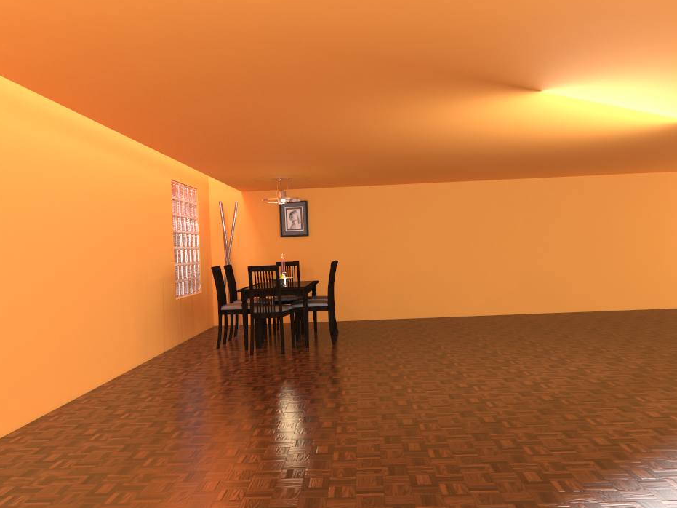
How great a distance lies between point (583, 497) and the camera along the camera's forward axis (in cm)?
229

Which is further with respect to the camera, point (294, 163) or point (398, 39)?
point (294, 163)

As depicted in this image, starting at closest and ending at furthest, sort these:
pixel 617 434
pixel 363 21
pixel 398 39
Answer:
pixel 363 21 → pixel 398 39 → pixel 617 434

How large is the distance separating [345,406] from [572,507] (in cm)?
172

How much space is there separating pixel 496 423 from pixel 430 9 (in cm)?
207

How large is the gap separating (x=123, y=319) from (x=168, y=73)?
2877mm

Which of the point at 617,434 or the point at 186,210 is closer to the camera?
the point at 617,434

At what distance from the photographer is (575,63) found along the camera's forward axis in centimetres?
295

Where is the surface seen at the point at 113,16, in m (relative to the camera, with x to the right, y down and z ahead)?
(-0.74, -0.79, 2.12)

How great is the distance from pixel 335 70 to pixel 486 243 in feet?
18.7

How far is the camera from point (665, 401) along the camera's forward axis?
3.58 metres

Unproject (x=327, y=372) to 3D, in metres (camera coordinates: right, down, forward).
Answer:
(-0.08, 0.88, 4.83)

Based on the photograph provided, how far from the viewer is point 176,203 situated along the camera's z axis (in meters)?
6.87

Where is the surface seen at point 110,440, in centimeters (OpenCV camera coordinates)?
(-115, 94, 325)

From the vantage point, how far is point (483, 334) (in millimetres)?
6517

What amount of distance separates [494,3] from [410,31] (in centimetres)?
35

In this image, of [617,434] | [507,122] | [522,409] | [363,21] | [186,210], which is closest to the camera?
[363,21]

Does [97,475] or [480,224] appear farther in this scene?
[480,224]

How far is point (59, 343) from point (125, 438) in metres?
1.11

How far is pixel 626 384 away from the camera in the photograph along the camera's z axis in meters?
4.02

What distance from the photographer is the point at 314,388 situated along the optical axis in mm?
4289

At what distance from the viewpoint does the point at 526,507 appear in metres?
2.23

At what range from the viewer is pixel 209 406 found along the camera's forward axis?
390 centimetres
